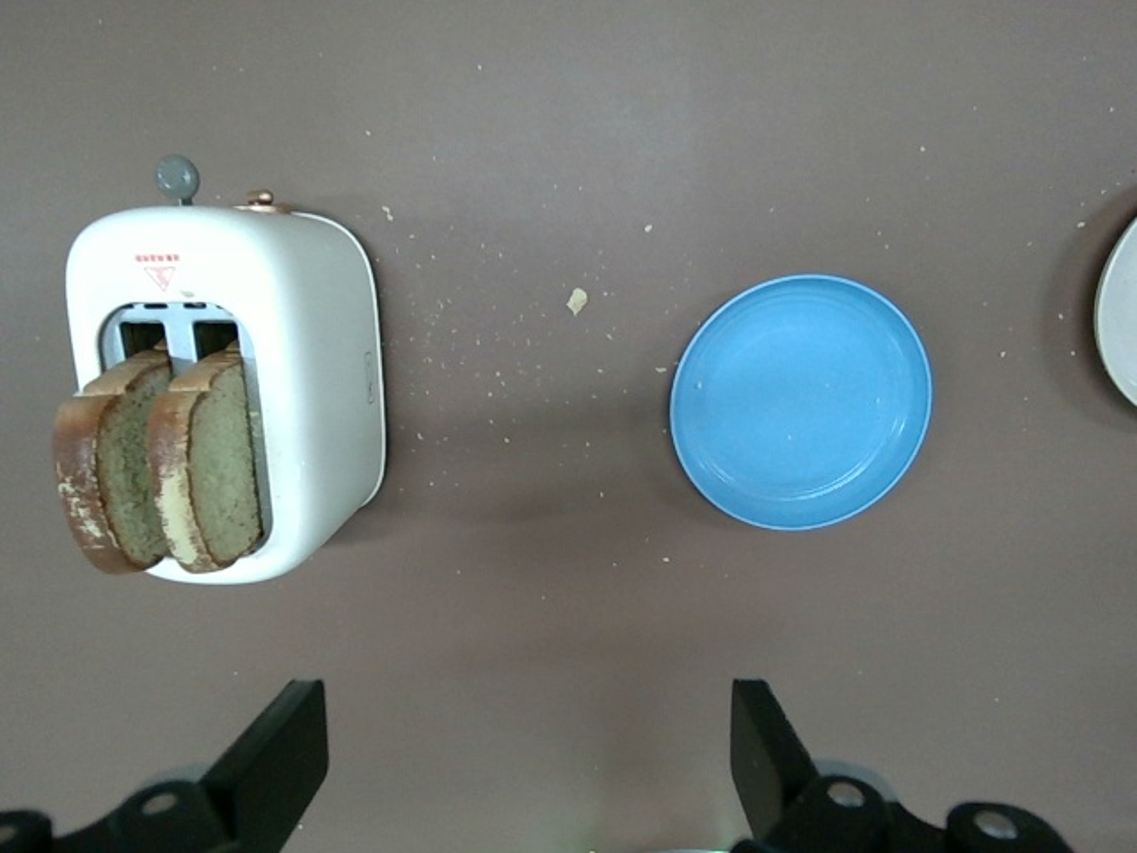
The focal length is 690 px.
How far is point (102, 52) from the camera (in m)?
0.490
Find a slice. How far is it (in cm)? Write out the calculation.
Position in the image: (100, 425)
Opposite edges: (108, 571), (112, 368)
Apparent size = √((112 - 108)² + (571 - 368)²) = 203 px
Real size ≈ 10.4 cm
Distance = focal length · real size / apparent size = 690 · 10.4 / 203 = 35.3 cm
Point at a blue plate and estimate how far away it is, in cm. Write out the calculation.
Position in the image: (803, 382)
Opposite edges: (672, 402), (930, 402)
Apparent size = 930 - 672 = 258 px
Real size ≈ 19.6 cm
Distance = focal length · real size / apparent size = 690 · 19.6 / 258 = 52.4 cm
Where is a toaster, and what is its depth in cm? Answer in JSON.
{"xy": [258, 276], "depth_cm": 37.3}
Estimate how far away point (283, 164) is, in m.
0.506
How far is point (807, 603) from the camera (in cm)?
58.8
